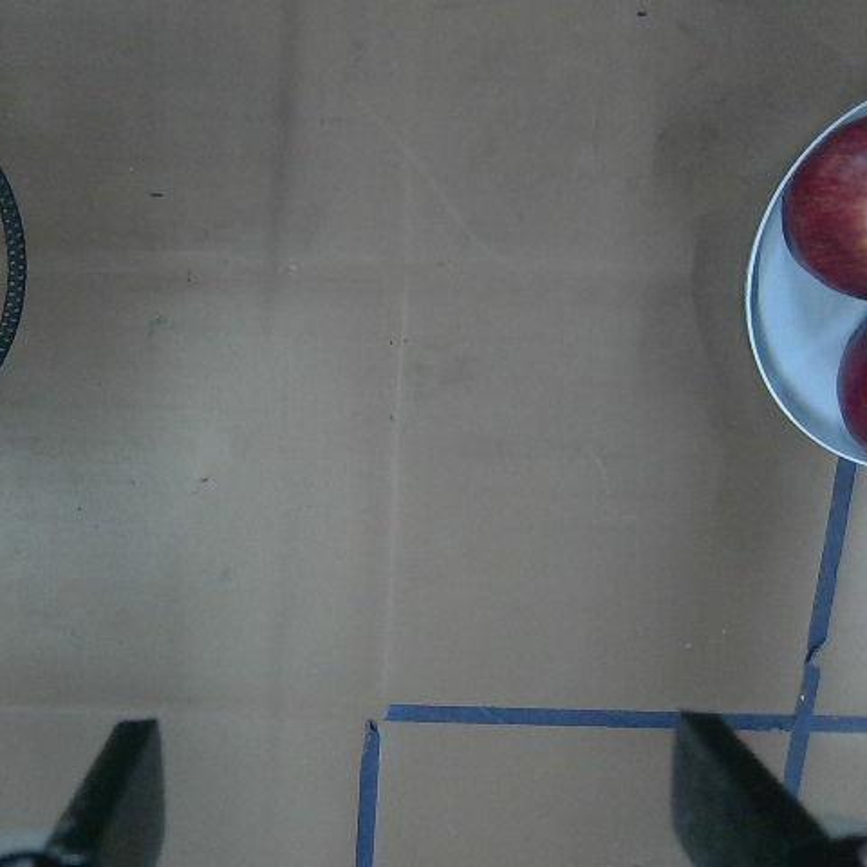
the apple at pixel (x=855, y=194) L/R of the gripper: right
axial distance tip to the apple at pixel (x=855, y=194): 19cm
Up or down in image to aim the gripper at the apple at pixel (x=855, y=194): up
